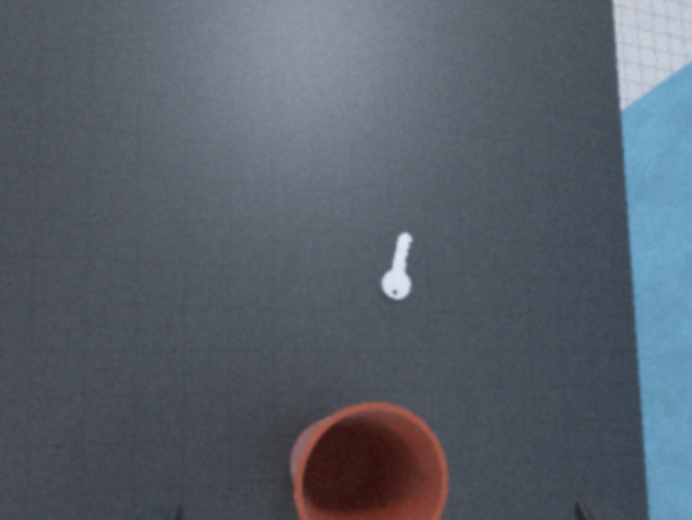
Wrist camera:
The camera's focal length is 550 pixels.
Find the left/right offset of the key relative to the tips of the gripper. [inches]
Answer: right: 0.5
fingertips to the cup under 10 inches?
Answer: Yes
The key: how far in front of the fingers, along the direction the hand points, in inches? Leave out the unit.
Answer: 8.9
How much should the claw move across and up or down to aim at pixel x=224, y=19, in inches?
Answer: left: 3.8, up: 5.6
